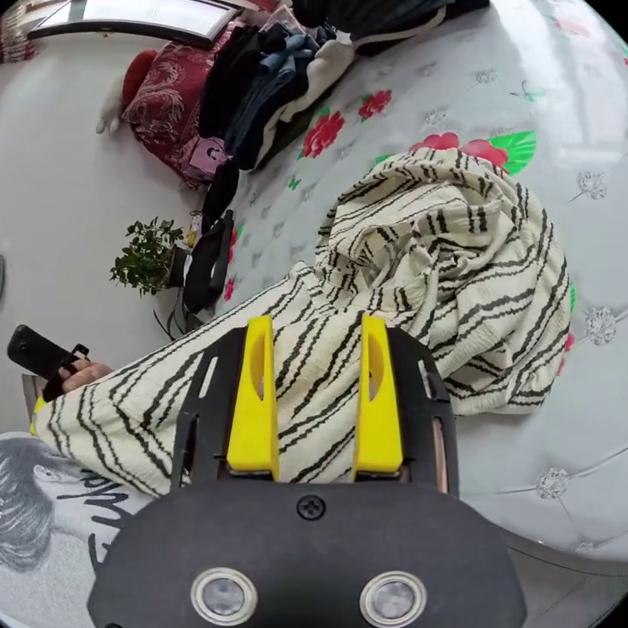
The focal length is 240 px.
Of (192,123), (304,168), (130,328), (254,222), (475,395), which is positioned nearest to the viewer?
(475,395)

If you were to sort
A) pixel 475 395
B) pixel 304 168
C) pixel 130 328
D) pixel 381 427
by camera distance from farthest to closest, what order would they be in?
1. pixel 130 328
2. pixel 304 168
3. pixel 475 395
4. pixel 381 427

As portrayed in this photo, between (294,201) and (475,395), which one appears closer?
(475,395)

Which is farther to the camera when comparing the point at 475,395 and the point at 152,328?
the point at 152,328

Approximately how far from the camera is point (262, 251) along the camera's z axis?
56.0 cm

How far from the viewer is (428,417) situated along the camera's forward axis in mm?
68

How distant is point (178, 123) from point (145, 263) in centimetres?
73.8

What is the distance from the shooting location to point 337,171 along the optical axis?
1.242 feet

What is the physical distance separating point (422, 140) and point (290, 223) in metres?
0.299

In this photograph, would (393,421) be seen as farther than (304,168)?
No

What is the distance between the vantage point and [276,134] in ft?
1.793

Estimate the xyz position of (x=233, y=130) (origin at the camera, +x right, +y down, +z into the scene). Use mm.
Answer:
(-216, -514, 530)

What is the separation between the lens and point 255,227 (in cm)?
62.0

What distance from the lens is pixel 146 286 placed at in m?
0.868

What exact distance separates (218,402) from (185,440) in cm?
1.7

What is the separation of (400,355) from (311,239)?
0.352 meters

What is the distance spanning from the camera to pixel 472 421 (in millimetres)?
174

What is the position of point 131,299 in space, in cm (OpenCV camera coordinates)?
(-104.0, -9.0, 112.5)

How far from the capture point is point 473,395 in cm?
14.9

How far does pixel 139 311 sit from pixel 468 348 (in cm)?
150.6

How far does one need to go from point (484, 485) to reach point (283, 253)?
0.485 metres

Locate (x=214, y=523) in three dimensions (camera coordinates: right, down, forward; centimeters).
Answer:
(-2.2, 4.6, 3.7)

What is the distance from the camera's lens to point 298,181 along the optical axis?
48.1 centimetres
